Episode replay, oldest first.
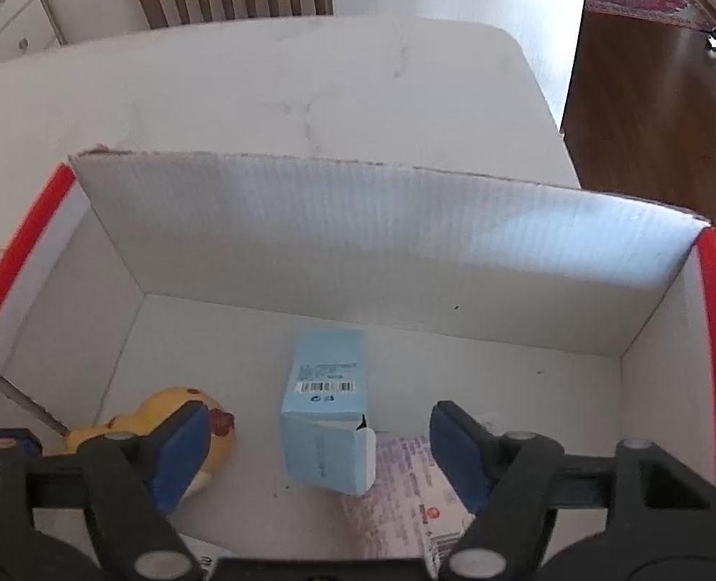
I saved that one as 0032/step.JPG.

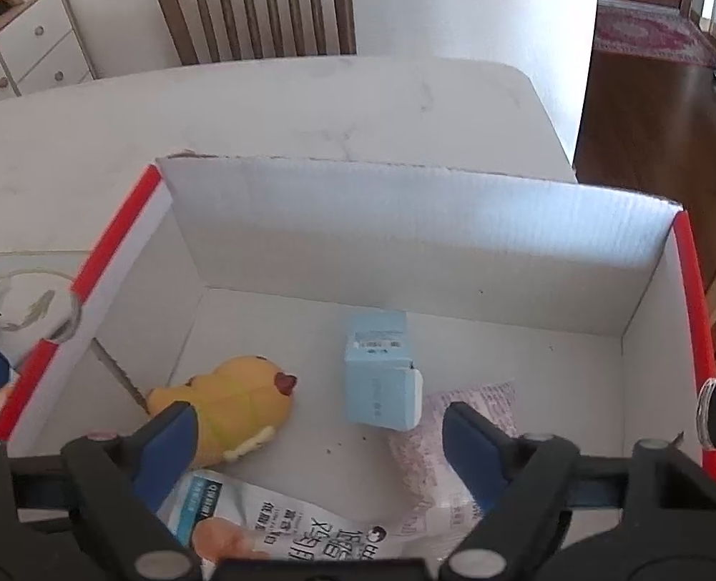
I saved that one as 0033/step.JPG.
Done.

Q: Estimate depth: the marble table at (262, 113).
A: Maybe 493 mm.
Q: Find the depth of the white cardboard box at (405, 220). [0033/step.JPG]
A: 272 mm from the camera.
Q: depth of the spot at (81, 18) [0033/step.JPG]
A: Around 1125 mm.
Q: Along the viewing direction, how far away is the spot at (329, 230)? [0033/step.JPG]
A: Maybe 290 mm.
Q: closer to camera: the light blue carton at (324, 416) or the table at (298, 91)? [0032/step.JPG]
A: the light blue carton
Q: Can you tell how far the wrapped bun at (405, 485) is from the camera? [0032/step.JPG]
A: The camera is 192 mm from the wrapped bun at (405, 485).
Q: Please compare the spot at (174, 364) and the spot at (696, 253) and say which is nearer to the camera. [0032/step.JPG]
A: Should be the spot at (696, 253).
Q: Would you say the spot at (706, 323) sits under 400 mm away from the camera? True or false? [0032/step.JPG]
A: True
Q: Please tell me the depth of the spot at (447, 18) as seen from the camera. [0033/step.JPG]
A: It's about 1103 mm away.
